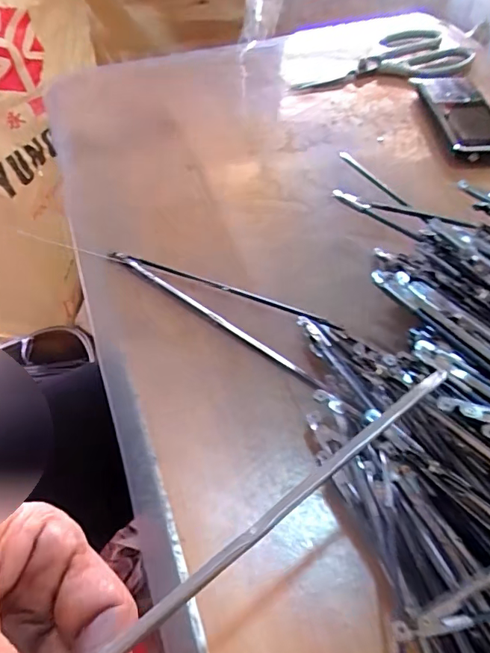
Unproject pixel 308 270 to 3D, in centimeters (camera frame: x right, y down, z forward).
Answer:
(4.4, -3.8, 32.2)

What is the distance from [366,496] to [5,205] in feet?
2.221

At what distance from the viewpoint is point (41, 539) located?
163 mm

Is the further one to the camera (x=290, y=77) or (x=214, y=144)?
(x=290, y=77)

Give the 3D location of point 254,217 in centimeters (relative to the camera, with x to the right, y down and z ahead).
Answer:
(0.7, -8.4, 35.9)

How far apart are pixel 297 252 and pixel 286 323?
7.2 centimetres

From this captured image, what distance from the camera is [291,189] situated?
37.6cm

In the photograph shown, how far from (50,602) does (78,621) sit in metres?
0.013

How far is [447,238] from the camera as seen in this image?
254 mm

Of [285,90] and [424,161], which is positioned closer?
[424,161]

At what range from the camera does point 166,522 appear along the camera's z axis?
0.728 ft

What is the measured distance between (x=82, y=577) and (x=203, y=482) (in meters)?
0.084

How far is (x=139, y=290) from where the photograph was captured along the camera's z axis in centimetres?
31.0

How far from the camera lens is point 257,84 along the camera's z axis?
1.542ft

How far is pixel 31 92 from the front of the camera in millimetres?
645

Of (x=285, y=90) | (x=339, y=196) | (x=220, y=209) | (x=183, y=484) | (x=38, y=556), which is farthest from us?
(x=285, y=90)

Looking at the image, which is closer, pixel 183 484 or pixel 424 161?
pixel 183 484

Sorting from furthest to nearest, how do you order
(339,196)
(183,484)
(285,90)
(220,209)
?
(285,90) → (220,209) → (339,196) → (183,484)

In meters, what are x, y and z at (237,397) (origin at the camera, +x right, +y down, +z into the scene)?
(-0.004, 0.040, 0.266)

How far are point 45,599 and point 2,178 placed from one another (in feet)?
2.145

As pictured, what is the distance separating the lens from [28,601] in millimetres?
157

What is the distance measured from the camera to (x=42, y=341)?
90.7cm

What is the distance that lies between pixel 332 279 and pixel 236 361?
0.091 m
